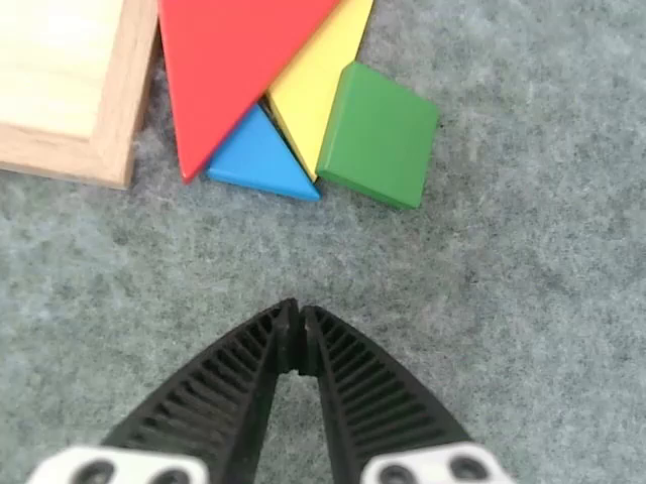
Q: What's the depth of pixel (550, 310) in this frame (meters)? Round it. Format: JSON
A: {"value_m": 0.16}
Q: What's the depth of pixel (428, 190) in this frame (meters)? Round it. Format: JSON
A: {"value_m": 0.16}
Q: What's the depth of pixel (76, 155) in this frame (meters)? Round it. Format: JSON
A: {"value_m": 0.13}
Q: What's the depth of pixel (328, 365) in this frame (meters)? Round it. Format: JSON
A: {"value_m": 0.10}
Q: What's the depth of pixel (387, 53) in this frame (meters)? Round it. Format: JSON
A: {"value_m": 0.16}
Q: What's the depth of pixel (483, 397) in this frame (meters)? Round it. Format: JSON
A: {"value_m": 0.15}
